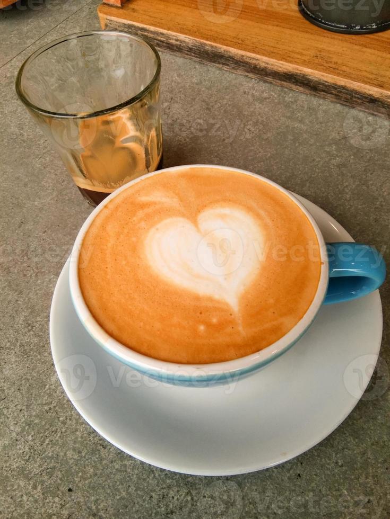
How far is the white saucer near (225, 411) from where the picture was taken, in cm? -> 25.7 cm
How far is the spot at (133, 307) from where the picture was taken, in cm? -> 25.2 cm
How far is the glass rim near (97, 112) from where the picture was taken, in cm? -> 29.4 cm
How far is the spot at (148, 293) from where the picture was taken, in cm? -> 25.7 cm
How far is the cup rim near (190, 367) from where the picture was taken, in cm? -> 23.5 cm
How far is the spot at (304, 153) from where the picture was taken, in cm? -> 38.7 cm
